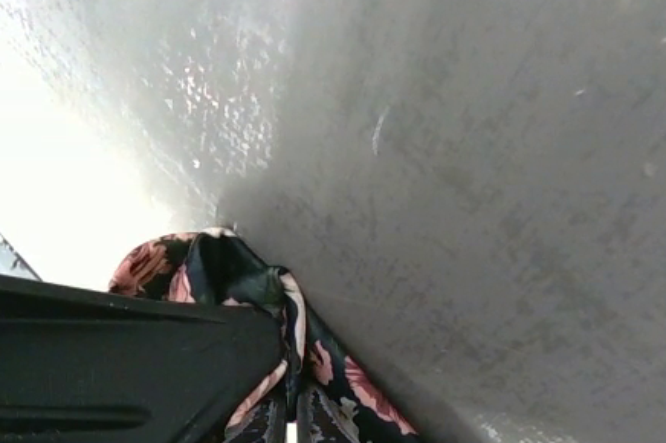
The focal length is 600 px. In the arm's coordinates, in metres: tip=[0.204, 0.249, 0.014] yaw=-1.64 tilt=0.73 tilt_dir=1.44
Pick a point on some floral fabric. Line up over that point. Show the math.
Floral fabric: pixel (210, 268)
Spot straight below the gripper: (310, 379)
Error right in the picture ≈ -0.020 m
Error up in the picture ≈ 0.033 m
Picture right, in the arm's axes = (cos(yaw), sin(yaw)) = (cos(-1.64), sin(-1.64)) = (-0.069, -0.998)
Picture up, in the arm's axes = (-sin(yaw), cos(yaw)) = (0.998, -0.069)
Move = error right * picture right + error up * picture up = -0.020 * (-0.069, -0.998) + 0.033 * (0.998, -0.069) = (0.034, 0.018) m
Target = tip + move = (0.204, 0.249) + (0.034, 0.018) = (0.238, 0.267) m
Length of the move = sqrt(0.034^2 + 0.018^2) = 0.038 m
Already lined up (within 0.02 m)? 0.038 >= 0.02, so no
